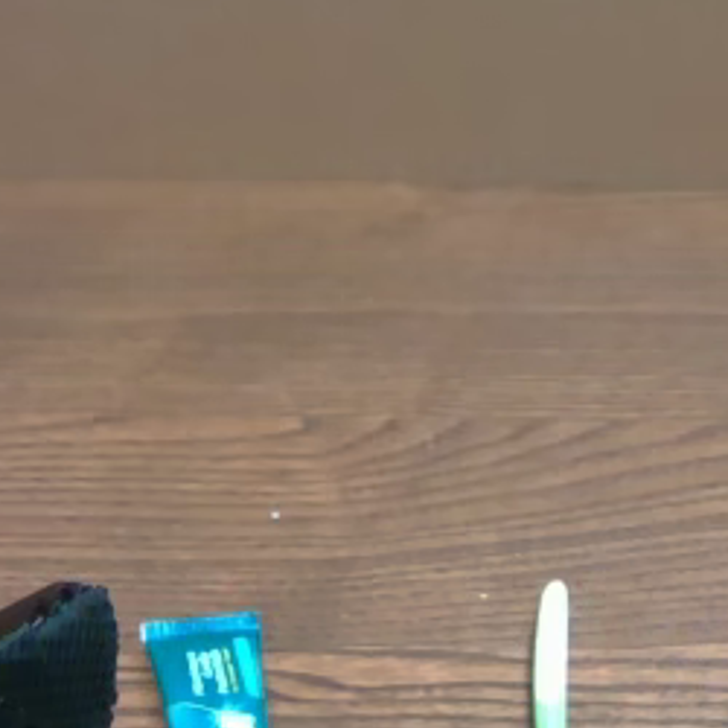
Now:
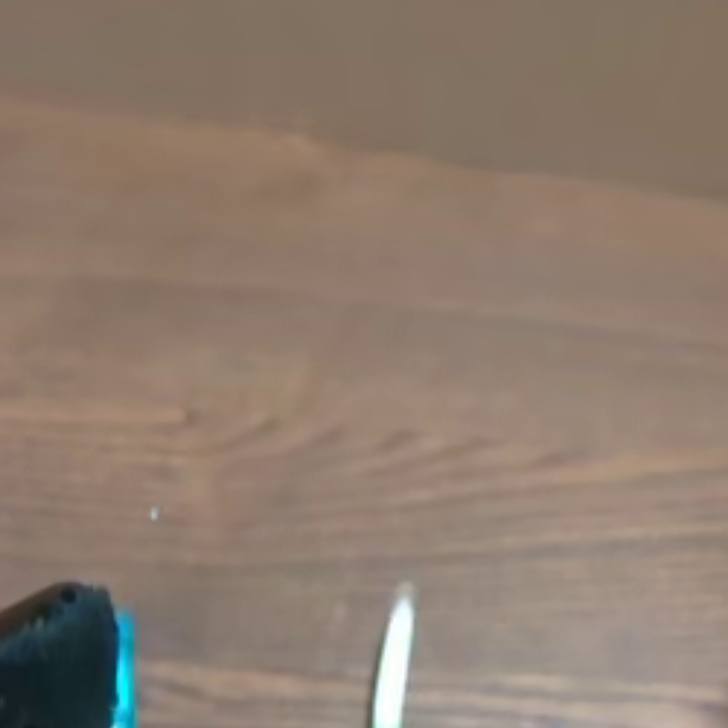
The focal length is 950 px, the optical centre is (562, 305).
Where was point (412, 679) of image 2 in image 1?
[574, 656]
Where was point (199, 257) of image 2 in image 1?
[308, 289]
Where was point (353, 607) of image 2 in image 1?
[498, 588]
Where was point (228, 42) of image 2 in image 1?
[321, 95]
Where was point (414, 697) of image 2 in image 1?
[579, 674]
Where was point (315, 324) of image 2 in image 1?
[430, 335]
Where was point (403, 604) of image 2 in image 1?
[554, 582]
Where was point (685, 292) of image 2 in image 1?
out of view
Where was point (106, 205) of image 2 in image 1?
[214, 255]
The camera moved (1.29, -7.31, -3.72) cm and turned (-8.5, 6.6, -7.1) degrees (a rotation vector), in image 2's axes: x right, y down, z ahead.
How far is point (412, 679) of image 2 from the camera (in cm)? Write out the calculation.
In image 1: (574, 656)
Lens distortion: small
With the camera's turn undone = (574, 656) rotated by (8.5, -6.6, 7.1) degrees = (433, 497)
Shift in y = 497 - 679 = -182 px
Pixels from centre = 497 - 305 = 192 px
Depth = (focal length * move down - pixels from centre * move ahead) / shift = (950 * (-7.31) - 192 * (-3.72)) / (-182) = (-6944.5 - (-714.24)) / (-182) = -6230.26 / (-182) = 34.2 cm
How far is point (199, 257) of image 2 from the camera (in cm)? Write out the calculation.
In image 1: (308, 289)
Lens distortion: small
With the camera's turn undone = (308, 289) rotated by (8.5, -6.6, 7.1) degrees = (194, 103)
Shift in y = 103 - 257 = -154 px
Pixels from centre = 103 - 305 = -202 px
Depth = (focal length * move down - pixels from centre * move ahead) / shift = (950 * (-7.31) - (-202) * (-3.72)) / (-154) = (-6944.5 - 751.44) / (-154) = -7695.94 / (-154) = 50.0 cm
